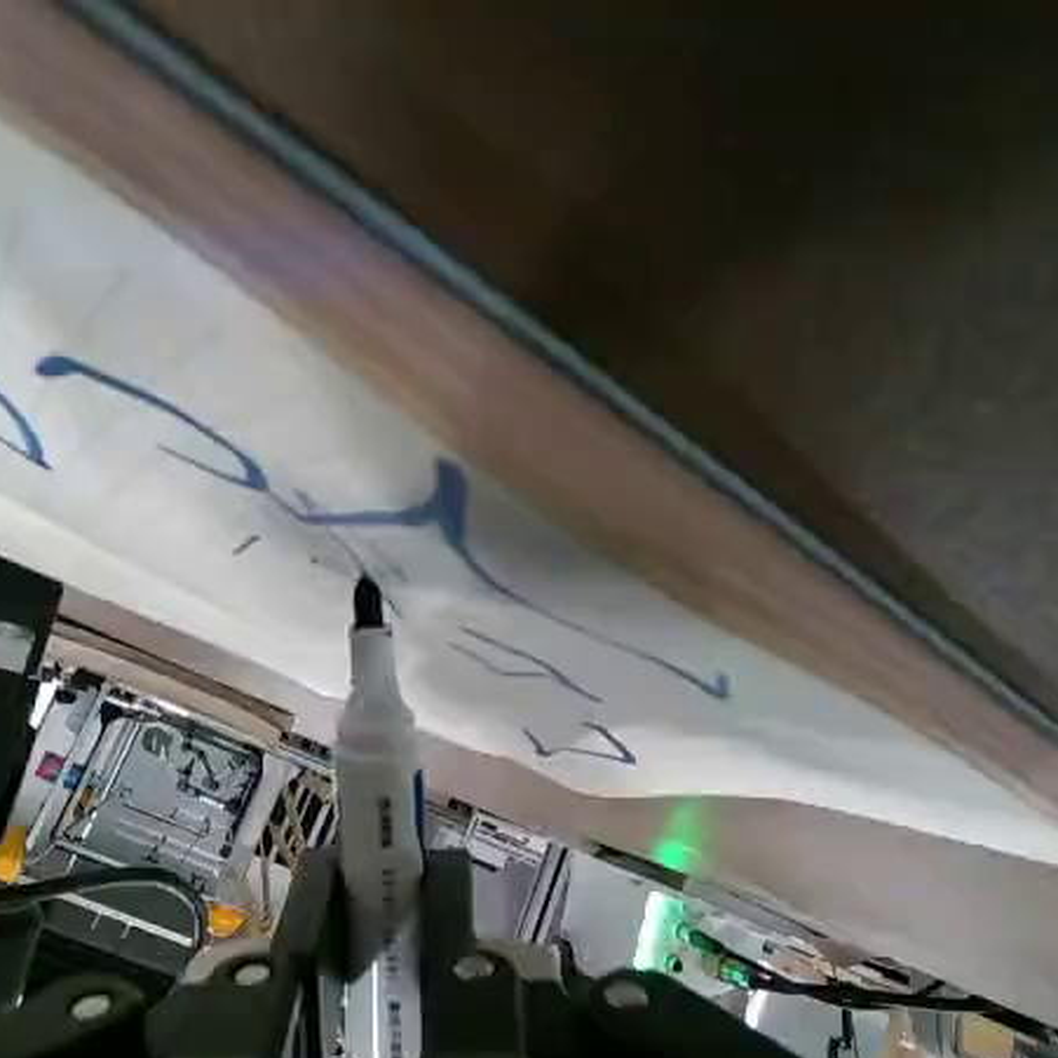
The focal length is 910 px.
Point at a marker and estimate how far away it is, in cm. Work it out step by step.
Location: (374, 749)
Edge pixels: (342, 853), (422, 849)
Apparent size = √((422 - 342)² + (853 - 849)²) = 80 px
Actual size ≈ 1.2 cm
Depth = focal length · actual size / apparent size = 910 · 1.2 / 80 = 13.7 cm
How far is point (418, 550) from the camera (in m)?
0.112
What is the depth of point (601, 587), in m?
0.100
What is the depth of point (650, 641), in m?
0.110
